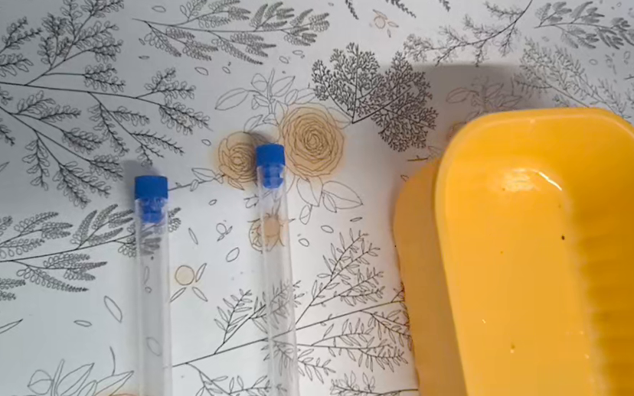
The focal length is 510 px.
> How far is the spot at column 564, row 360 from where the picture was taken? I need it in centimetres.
roughly 33.1 cm
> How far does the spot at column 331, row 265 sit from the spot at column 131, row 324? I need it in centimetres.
roughly 10.6 cm
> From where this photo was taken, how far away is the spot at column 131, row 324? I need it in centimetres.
roughly 24.2 cm
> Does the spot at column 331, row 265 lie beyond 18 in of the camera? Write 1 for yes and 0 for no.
0
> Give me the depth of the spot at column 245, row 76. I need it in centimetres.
roughly 28.6 cm
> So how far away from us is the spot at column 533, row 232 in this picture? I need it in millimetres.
roughly 340 mm
